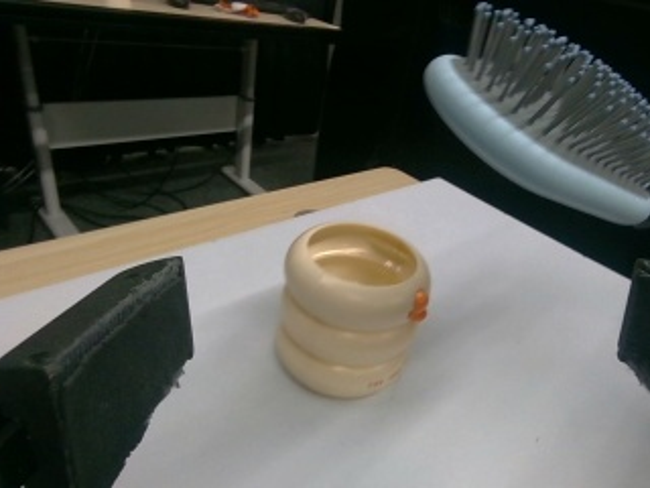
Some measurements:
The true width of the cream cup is 0.095 m.
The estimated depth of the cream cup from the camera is 0.272 m.
